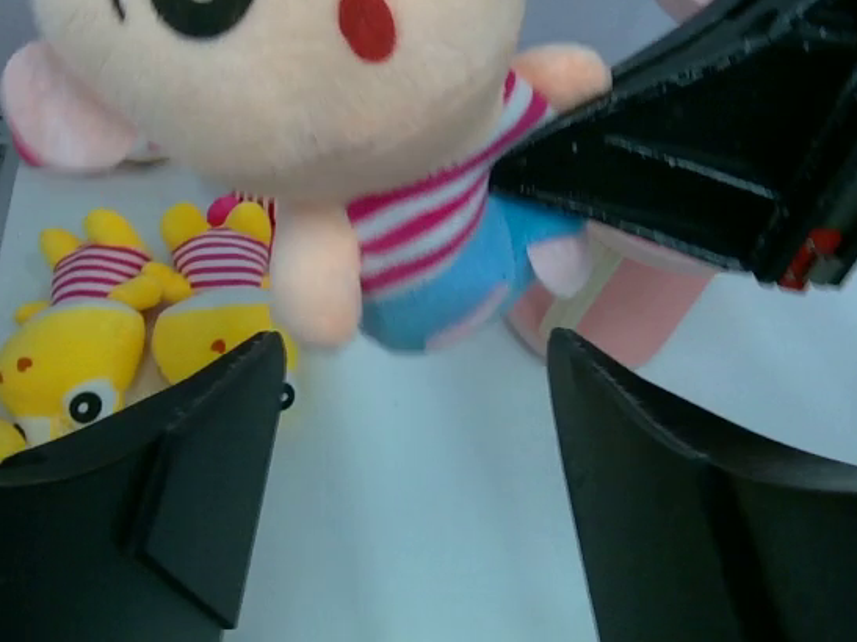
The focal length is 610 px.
- Should you shift left or right to be lined up with the yellow toy near (65, 371)?
= left
- Test item: indicate whether the peach-faced stuffed toy near (309, 46) is located left or right of the gripper.
= left
- Project the fingertip-to-peach-faced stuffed toy near (309, 46) vector onto the approach axis: how long is it? Use inches.
= 1.1
